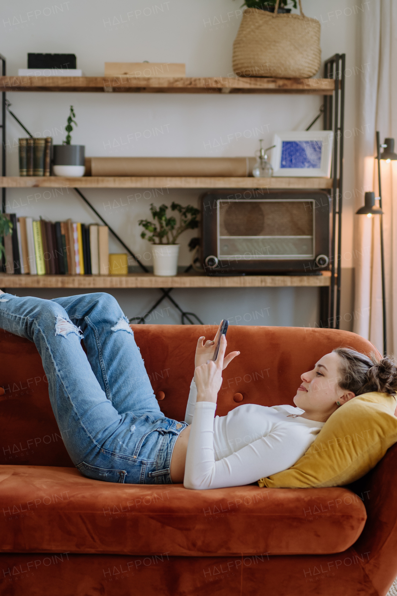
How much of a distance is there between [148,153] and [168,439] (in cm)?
179

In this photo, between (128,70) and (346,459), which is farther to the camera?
(128,70)

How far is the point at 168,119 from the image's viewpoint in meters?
2.99

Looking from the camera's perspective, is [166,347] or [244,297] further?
[244,297]

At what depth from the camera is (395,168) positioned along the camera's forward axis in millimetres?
2850

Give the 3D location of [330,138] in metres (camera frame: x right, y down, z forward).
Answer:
(0.60, -0.72, 2.77)

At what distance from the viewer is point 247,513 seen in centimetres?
135

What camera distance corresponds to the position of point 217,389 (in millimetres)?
1436

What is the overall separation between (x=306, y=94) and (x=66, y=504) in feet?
7.43

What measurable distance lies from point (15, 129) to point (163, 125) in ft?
2.35

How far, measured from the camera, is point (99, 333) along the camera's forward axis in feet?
5.85

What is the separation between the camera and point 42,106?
116 inches

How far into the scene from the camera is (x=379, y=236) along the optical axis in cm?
292

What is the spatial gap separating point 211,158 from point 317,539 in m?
1.84

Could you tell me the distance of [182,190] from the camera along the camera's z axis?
300 centimetres

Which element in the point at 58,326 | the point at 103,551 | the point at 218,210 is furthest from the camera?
the point at 218,210

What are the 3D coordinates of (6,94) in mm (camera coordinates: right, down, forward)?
(-923, -978, 2933)

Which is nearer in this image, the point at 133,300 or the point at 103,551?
the point at 103,551

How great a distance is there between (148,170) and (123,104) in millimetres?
471

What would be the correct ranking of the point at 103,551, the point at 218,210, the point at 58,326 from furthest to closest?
the point at 218,210 > the point at 58,326 > the point at 103,551

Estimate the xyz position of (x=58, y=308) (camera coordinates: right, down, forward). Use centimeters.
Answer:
(-40, 3, 172)

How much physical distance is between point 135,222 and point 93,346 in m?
1.33

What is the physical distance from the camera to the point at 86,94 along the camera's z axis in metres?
2.95
